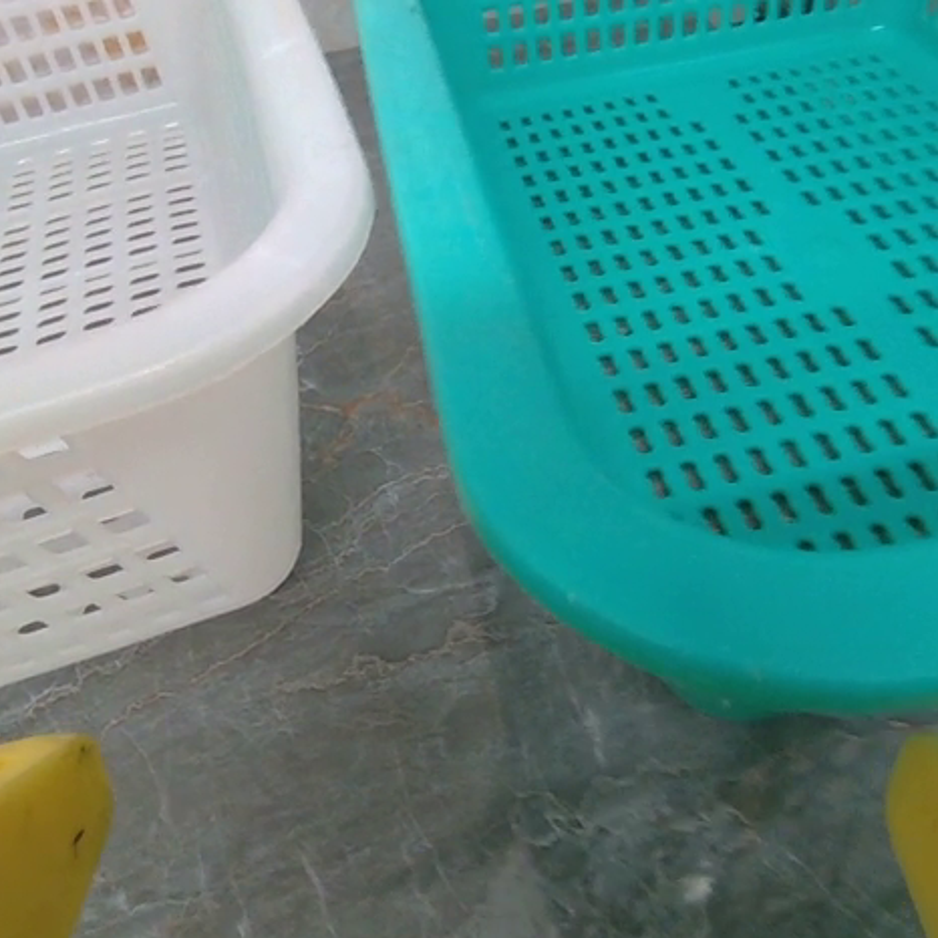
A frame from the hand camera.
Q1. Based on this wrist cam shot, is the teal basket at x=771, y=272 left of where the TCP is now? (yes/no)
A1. No

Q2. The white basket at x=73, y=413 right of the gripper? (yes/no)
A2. No

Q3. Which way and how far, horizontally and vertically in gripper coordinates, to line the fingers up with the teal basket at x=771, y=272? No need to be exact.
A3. Right: 0.09 m and up: 0.02 m

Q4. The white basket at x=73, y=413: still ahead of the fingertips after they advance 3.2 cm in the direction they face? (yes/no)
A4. No

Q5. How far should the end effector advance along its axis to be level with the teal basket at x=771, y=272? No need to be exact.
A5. 0.19 m

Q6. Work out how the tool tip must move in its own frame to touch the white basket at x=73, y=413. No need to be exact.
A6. Left: 0.05 m, up: 0.04 m and forward: 0.01 m

